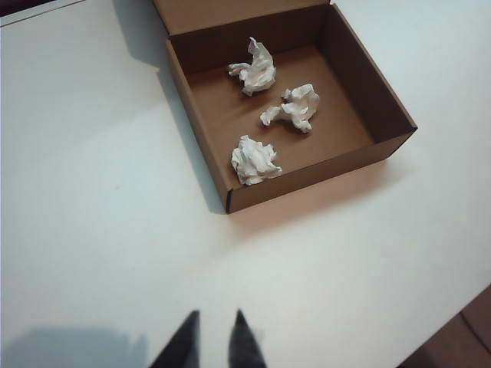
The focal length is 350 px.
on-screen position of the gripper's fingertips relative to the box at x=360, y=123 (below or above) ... Below.
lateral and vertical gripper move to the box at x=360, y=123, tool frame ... 13.7 centimetres right, 5.9 centimetres down.
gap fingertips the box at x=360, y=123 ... 37.0 centimetres.
